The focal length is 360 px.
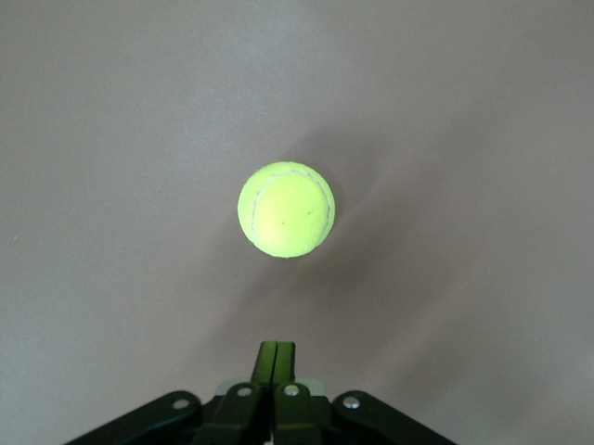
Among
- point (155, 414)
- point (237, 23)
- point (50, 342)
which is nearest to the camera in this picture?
point (155, 414)

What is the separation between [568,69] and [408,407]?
299 mm

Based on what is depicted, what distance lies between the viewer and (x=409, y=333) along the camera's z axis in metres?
0.299

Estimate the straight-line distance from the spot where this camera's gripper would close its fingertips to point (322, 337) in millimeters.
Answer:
137

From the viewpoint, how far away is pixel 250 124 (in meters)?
0.264

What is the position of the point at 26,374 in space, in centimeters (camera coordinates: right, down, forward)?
(-21.9, 11.8, 28.6)

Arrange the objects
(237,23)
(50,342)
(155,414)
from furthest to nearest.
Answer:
(50,342) → (237,23) → (155,414)

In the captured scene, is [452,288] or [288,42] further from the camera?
[452,288]

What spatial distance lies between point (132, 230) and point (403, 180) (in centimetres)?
21.0

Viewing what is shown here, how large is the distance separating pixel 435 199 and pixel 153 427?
0.246 meters

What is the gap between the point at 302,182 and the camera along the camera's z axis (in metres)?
0.226

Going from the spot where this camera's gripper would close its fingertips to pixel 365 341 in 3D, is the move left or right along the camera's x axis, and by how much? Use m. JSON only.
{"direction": "right", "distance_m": 0.065}

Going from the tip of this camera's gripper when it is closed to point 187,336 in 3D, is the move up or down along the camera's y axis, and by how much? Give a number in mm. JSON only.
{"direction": "down", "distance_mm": 26}

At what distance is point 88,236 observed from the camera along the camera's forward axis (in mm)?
270

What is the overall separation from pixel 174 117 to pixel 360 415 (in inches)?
9.17

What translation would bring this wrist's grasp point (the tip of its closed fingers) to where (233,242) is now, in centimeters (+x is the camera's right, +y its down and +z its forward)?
(-4.1, -5.0, 11.3)

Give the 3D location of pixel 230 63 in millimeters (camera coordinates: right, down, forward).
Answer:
(-49, -117, 256)

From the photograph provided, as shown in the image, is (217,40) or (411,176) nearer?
(217,40)

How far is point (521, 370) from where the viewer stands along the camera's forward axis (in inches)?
12.24

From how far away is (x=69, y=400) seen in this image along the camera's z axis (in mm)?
292

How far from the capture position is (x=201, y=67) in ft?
0.837

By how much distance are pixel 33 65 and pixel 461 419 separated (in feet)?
1.440

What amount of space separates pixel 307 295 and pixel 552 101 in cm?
24.1

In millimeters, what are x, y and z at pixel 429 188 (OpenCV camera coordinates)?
(101, -29, 279)

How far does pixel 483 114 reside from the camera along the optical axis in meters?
0.272

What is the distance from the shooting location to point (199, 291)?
283 mm

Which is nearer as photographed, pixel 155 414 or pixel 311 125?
pixel 155 414
